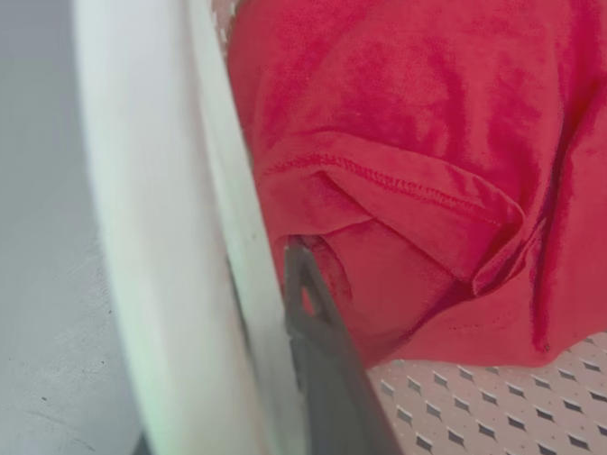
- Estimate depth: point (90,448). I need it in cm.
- 39.8 centimeters
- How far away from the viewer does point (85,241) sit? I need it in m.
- 0.401 meters
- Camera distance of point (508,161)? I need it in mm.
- 223 millimeters
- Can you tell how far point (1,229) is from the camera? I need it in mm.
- 388 millimeters
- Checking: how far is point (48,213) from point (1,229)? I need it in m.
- 0.045 meters
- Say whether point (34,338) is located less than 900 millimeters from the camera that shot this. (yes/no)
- yes
